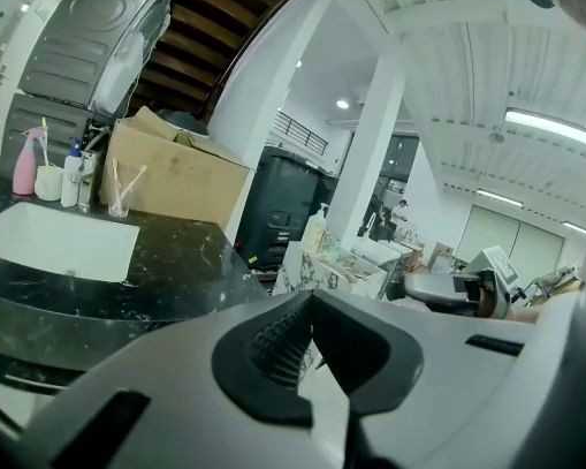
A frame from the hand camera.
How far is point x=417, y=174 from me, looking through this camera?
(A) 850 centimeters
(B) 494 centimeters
(B)

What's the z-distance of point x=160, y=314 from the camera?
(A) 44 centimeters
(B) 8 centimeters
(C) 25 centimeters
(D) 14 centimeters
(C)

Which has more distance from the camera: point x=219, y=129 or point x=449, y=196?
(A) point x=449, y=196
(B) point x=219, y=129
(A)

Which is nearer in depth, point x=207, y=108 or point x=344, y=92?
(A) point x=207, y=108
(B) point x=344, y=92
(A)

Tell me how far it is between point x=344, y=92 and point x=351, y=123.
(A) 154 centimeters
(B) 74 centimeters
(A)

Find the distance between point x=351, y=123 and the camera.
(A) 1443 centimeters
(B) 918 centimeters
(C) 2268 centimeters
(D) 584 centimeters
(D)

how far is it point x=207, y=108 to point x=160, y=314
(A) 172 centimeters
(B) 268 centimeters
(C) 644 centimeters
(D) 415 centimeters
(B)

